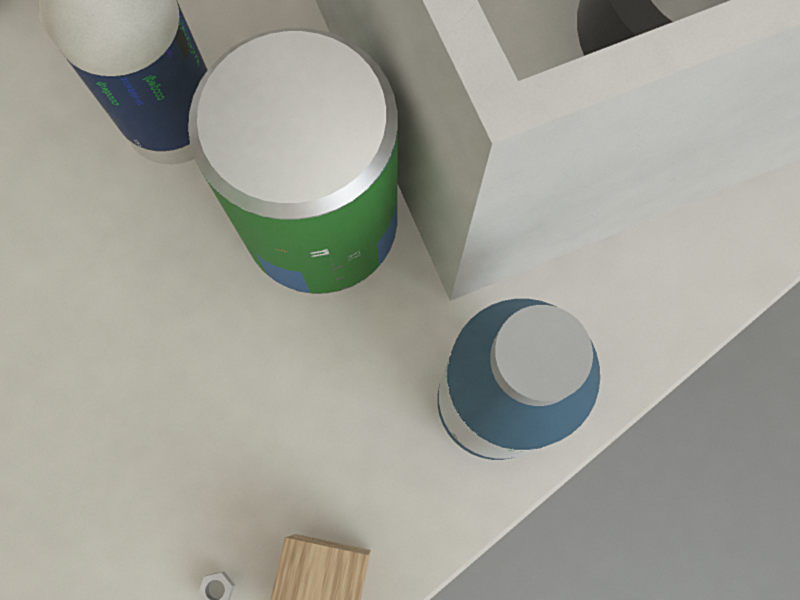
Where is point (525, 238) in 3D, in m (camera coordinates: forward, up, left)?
(0.317, 0.025, -0.051)

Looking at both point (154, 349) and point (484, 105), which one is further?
point (154, 349)

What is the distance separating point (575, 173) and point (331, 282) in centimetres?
13.1

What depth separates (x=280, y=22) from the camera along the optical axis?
40.8 cm

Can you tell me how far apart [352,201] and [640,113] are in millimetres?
98

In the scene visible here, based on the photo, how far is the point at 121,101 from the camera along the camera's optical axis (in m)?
0.327

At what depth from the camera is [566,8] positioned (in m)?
0.407

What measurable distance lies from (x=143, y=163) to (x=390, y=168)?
0.161 m

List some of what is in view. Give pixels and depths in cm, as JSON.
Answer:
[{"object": "nut", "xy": [220, 577], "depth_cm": 33.5}]

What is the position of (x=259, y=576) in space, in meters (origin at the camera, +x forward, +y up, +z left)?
(0.341, -0.120, 0.061)

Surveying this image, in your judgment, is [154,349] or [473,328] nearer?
[473,328]

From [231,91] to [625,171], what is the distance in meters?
0.143

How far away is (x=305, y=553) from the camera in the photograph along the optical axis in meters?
0.311

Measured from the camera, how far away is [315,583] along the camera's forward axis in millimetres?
309

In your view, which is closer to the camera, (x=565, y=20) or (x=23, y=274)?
(x=23, y=274)

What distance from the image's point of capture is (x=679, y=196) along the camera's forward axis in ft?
1.181

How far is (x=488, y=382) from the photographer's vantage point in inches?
10.18

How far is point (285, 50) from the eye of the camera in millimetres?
281
